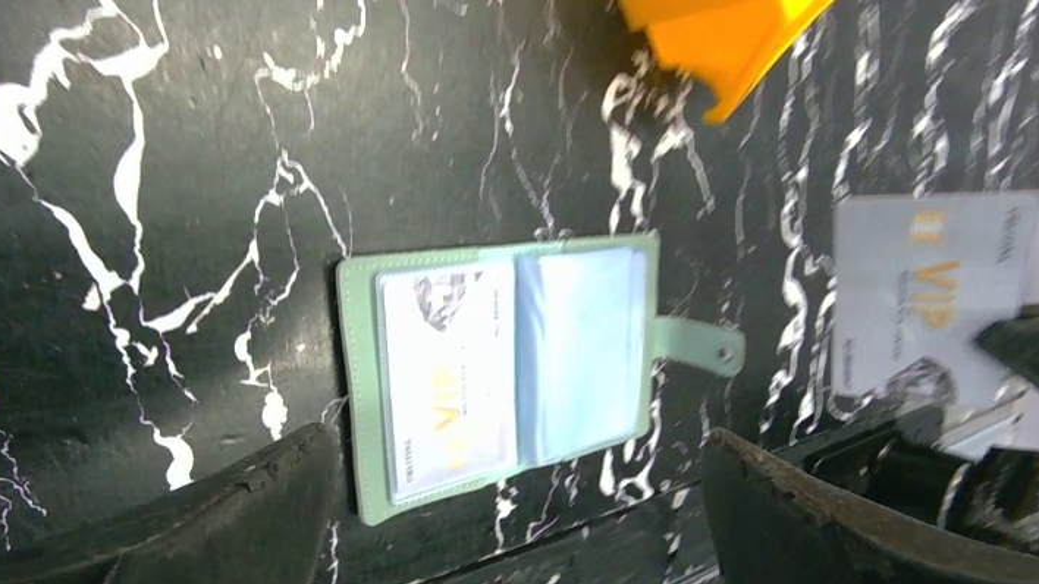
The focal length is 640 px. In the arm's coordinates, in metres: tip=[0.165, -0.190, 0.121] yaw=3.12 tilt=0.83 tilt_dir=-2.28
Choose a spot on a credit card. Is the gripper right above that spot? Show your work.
Credit card: pixel (448, 307)
Where the gripper would land: (355, 345)
Error right in the image ~ 0.038 m
Error up in the image ~ 0.010 m
Image right, in the arm's axes = (cos(yaw), sin(yaw)) = (cos(3.12), sin(3.12)) = (-1.000, 0.022)
Image up, in the arm's axes = (-sin(yaw), cos(yaw)) = (-0.022, -1.000)
Move = error right * image right + error up * image up = 0.038 * (-1.000, 0.022) + 0.010 * (-0.022, -1.000) = (-0.038, -0.009) m
Goal = tip + move = (0.165, -0.190) + (-0.038, -0.009) = (0.127, -0.199) m
Length of the move = sqrt((-0.038)**2 + (-0.009)**2) = 0.039 m
Lined up (within 0.02 m)? 0.039 >= 0.02, so no
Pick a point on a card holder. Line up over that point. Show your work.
Card holder: pixel (504, 338)
Where the gripper would land: (355, 345)
Error right in the image ~ 0.063 m
Error up in the image ~ -0.006 m
Image right, in the arm's axes = (cos(yaw), sin(yaw)) = (cos(3.12), sin(3.12)) = (-1.000, 0.022)
Image up, in the arm's axes = (-sin(yaw), cos(yaw)) = (-0.022, -1.000)
Move = error right * image right + error up * image up = 0.063 * (-1.000, 0.022) + (-0.006) * (-0.022, -1.000) = (-0.063, 0.007) m
Goal = tip + move = (0.165, -0.190) + (-0.063, 0.007) = (0.102, -0.183) m
Length of the move = sqrt((-0.063)**2 + 0.007**2) = 0.063 m
Lined up before the move (within 0.02 m)? 0.063 >= 0.02, so no
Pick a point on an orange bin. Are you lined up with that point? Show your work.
Orange bin: pixel (721, 40)
Where the gripper would land: (355, 345)
Error right in the image ~ 0.141 m
Error up in the image ~ 0.112 m
Image right, in the arm's axes = (cos(yaw), sin(yaw)) = (cos(3.12), sin(3.12)) = (-1.000, 0.022)
Image up, in the arm's axes = (-sin(yaw), cos(yaw)) = (-0.022, -1.000)
Move = error right * image right + error up * image up = 0.141 * (-1.000, 0.022) + 0.112 * (-0.022, -1.000) = (-0.143, -0.109) m
Goal = tip + move = (0.165, -0.190) + (-0.143, -0.109) = (0.022, -0.299) m
Length of the move = sqrt((-0.143)**2 + (-0.109)**2) = 0.180 m
Lined up (within 0.02 m)? 0.180 >= 0.02, so no
